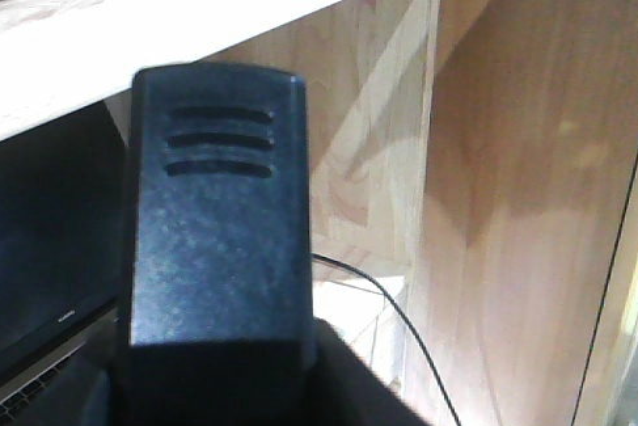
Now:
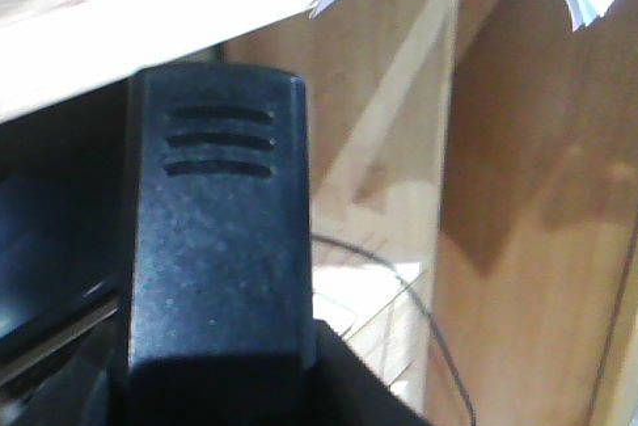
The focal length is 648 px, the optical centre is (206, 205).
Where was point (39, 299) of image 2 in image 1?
[9, 330]
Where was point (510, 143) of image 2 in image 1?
[488, 150]
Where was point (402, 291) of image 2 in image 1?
[387, 306]
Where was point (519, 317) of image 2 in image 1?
[501, 325]
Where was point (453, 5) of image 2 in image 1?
[435, 12]
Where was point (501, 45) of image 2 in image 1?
[477, 50]
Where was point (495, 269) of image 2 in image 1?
[476, 277]
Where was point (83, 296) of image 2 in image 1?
[55, 325]
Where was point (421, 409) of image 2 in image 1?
hidden
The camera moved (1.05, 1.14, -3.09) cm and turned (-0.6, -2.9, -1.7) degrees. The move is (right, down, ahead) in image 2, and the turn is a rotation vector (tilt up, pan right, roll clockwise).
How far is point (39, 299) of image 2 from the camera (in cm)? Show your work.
Same point in image 1: (9, 330)
Lens distortion: small
Corrected for the turn = (9, 330) rotated by (0.6, 2.9, 1.7) degrees = (41, 316)
Shift in y = 316 − 299 = 17 px
Pixels from centre = 316 − 205 = 111 px
Depth = (focal length × move down − pixels from centre × move ahead) / shift = (648 × 1.14 − 111 × (-3.09)) / 17 = (738.72 − (-342.99)) / 17 = 1081.71 / 17 = 63.6 cm
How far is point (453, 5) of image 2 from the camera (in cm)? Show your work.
Same point in image 1: (435, 12)
Lens distortion: small
Corrected for the turn = (435, 12) rotated by (0.6, 2.9, 1.7) degrees = (479, 8)
Shift in x = 479 − 453 = 26 px
Pixels from centre = 479 − 206 = 273 px
Depth = (focal length × move right − pixels from centre × move ahead) / shift = (648 × 1.05 − 273 × (-3.09)) / 26 = (680.4 − (-843.57)) / 26 = 1523.97 / 26 = 58.6 cm
